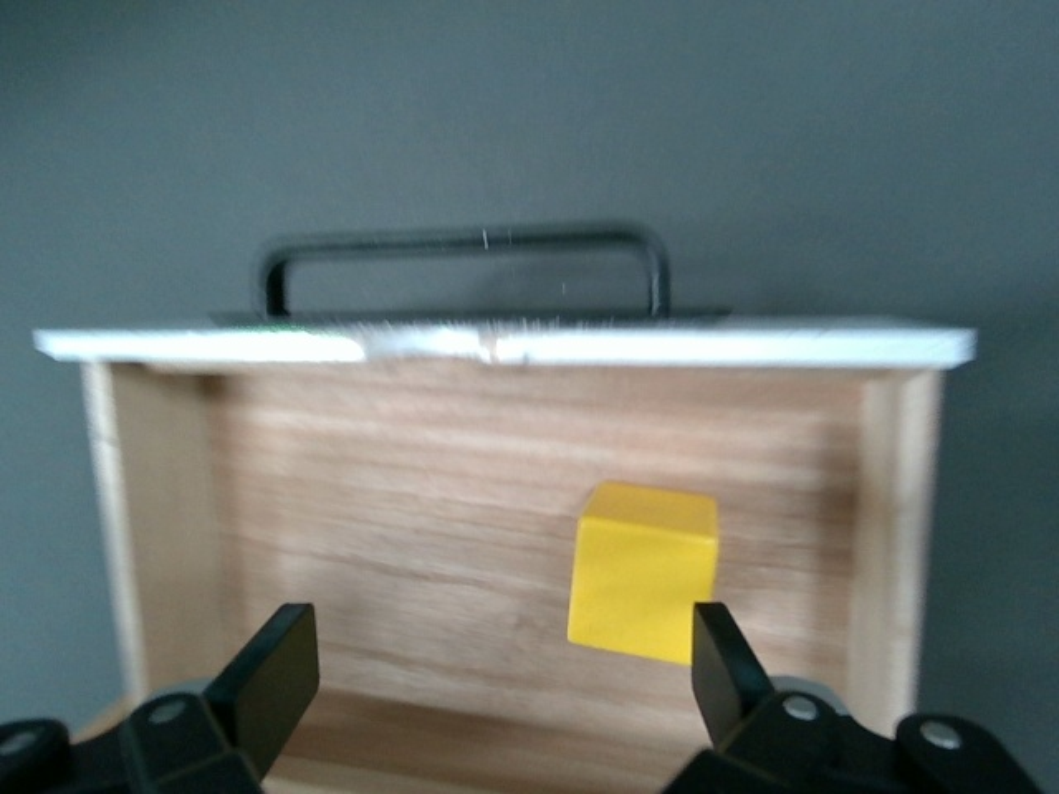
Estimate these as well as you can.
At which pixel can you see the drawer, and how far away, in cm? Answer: (497, 344), 20 cm
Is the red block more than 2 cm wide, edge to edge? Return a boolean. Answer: I can't find the red block in this picture.
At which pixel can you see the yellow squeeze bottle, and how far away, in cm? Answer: I can't spot any yellow squeeze bottle.
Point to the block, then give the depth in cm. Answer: (647, 571), 21 cm
